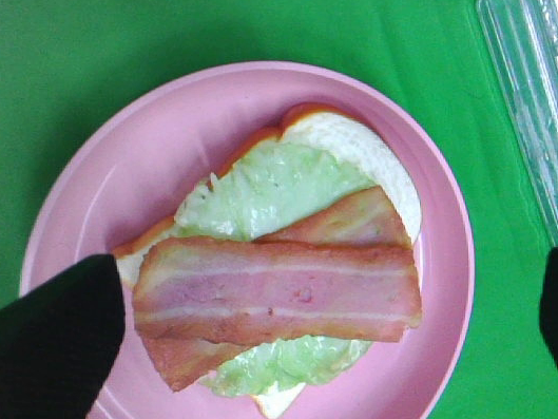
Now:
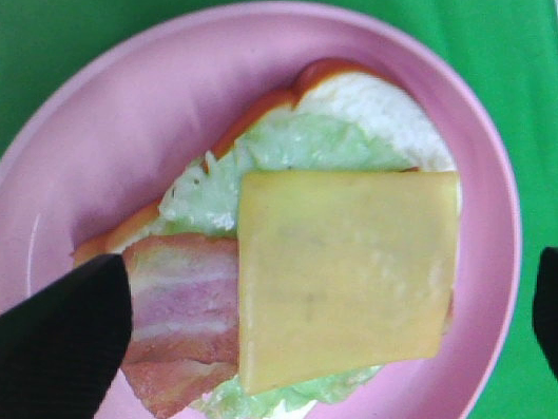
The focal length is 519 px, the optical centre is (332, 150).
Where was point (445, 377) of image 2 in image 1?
[417, 370]
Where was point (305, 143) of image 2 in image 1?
[287, 166]
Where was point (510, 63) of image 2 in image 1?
[457, 104]
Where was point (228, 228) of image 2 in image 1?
[229, 233]
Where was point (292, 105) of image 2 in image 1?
[277, 137]
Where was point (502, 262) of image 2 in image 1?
[458, 266]
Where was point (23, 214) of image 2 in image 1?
[73, 224]
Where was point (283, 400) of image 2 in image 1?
[276, 381]
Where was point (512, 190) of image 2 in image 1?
[460, 204]
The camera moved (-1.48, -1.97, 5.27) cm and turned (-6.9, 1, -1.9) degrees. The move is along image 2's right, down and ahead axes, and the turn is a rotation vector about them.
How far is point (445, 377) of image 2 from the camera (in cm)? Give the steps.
Same point in image 1: (417, 370)
Lens distortion: small
With the camera's turn undone = (417, 370) rotated by (6.9, -1, 1.9) degrees = (398, 301)
Parallax in y = 301 - 377 = -76 px
Pixels from centre = 301 - 150 = 151 px
Depth = (focal length · move down - pixels from centre · move ahead) / parallax = (519 · (-1.97) - 151 · 5.27) / (-76) = (-1022.43 - 795.77) / (-76) = -1818.2 / (-76) = 23.9 cm
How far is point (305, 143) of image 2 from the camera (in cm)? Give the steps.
Same point in image 1: (287, 166)
Lens distortion: small
With the camera's turn undone = (287, 166) rotated by (6.9, -1, 1.9) degrees = (278, 102)
Parallax in y = 102 - 143 = -41 px
Pixels from centre = 102 - 150 = -48 px
Depth = (focal length · move down - pixels from centre · move ahead) / parallax = (519 · (-1.97) - (-48) · 5.27) / (-41) = (-1022.43 - (-252.96)) / (-41) = -769.47 / (-41) = 18.8 cm
